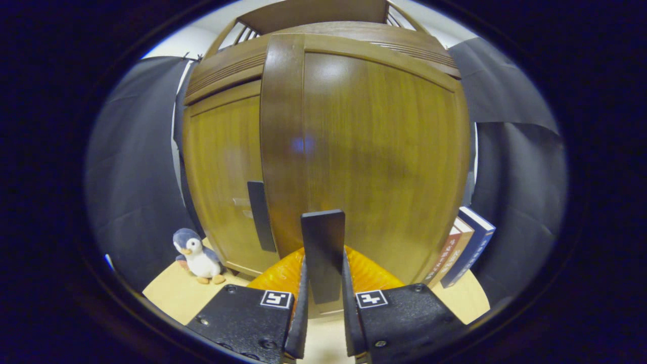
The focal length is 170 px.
the point at [278, 277] depth from viewpoint:
8.7 cm
the point at [248, 84] range from camera:
20.0 cm
depth of the point at [351, 106]:
11.9 cm
Euclidean the point at [248, 84]–the point at [278, 277]:
30.6 cm
nearer the camera, the point at [277, 292] or the point at [242, 138]:
the point at [277, 292]
depth at the point at [201, 266]:
34.0 cm
the point at [242, 131] observed depth:
22.7 cm
the point at [242, 131] distance from the point at [277, 292]:
25.9 cm
